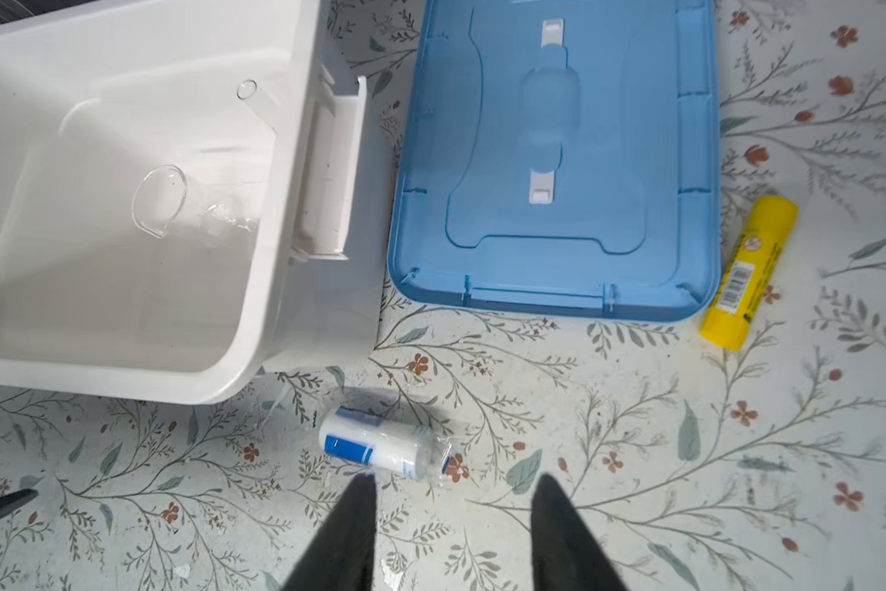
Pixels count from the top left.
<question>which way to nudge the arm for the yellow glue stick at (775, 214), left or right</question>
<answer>right</answer>
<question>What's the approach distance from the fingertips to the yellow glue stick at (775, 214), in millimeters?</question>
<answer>193</answer>
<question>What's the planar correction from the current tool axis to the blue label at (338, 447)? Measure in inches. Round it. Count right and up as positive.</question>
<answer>(-3, -7)</answer>
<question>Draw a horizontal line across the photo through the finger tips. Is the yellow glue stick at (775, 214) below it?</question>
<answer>no</answer>
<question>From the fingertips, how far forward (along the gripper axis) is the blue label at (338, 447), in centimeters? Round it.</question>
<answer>16</answer>
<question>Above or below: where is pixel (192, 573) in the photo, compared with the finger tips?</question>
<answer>below</answer>
